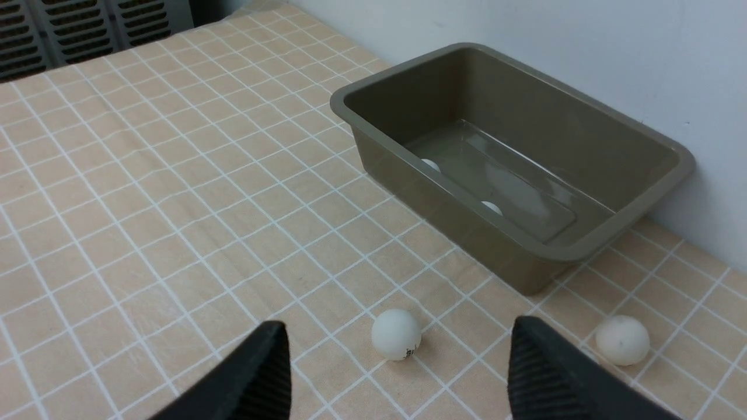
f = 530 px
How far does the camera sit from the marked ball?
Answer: 407 millimeters.
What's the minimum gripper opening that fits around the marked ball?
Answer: 40 millimeters.
